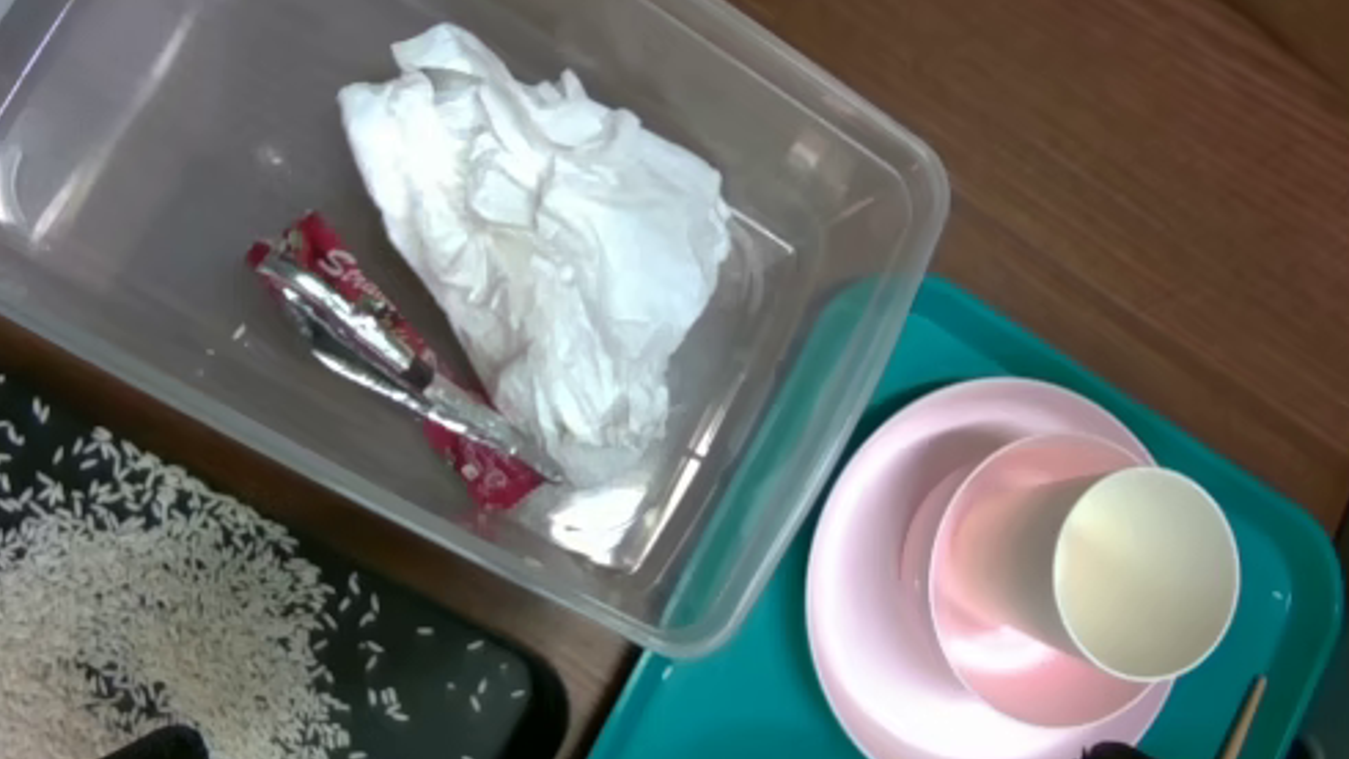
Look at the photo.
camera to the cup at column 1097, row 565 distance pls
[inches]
12.9
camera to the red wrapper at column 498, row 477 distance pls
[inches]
13.5
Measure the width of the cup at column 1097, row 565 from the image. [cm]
7.0
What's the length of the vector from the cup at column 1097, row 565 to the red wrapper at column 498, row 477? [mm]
225
